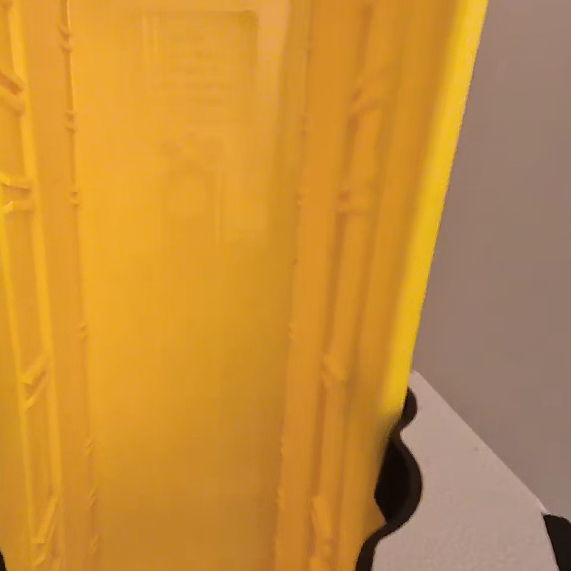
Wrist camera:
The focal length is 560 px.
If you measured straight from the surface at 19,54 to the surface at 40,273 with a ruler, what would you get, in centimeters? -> It's about 5.2 cm.
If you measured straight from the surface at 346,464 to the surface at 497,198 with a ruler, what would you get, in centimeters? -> It's about 18.9 cm.
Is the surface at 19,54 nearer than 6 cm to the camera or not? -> no
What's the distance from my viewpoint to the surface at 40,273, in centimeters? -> 15.0 cm from the camera.
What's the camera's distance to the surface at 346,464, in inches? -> About 5.6 in from the camera.
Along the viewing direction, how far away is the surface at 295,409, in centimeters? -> Somewhere near 20.1 cm.
